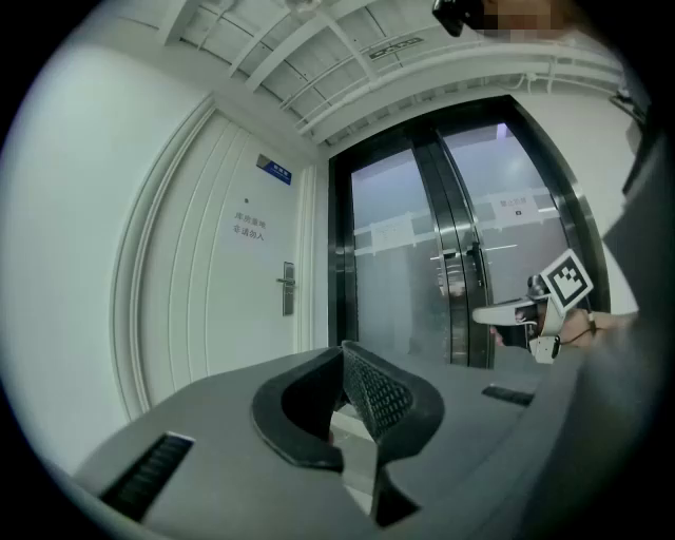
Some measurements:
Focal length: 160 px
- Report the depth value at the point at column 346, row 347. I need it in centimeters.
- 9.8 cm.
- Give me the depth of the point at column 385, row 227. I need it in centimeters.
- 118.5 cm.
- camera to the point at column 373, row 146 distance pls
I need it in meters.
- 1.304 m.
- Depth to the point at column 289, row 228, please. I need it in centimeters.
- 105.5 cm.
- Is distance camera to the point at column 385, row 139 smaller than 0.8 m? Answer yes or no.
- No.
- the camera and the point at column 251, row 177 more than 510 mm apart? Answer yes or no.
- Yes.
